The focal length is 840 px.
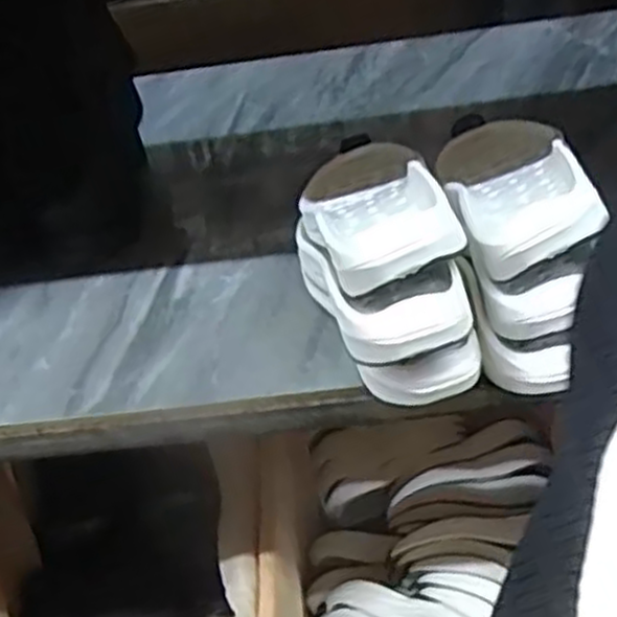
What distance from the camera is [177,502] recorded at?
4.570 feet

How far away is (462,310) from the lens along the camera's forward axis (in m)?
0.529

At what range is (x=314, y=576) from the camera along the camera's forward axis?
51.88 inches

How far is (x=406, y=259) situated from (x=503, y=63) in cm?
62.2

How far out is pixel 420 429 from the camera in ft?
4.436

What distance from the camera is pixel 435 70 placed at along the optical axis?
3.494 feet

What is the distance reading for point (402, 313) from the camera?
1.699 ft

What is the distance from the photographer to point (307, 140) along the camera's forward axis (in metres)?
1.030

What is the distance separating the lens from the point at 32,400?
692 millimetres

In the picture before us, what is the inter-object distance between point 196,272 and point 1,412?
22.0 cm

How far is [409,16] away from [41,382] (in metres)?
1.469

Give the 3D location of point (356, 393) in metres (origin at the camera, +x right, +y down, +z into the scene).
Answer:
(0.038, 0.068, 0.646)

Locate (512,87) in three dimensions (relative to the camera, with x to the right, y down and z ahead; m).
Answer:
(0.244, -0.259, 0.998)

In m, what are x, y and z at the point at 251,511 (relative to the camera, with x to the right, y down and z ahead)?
(-0.068, 0.250, 1.010)

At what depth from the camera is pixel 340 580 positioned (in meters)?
1.285

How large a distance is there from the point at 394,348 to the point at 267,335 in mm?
202
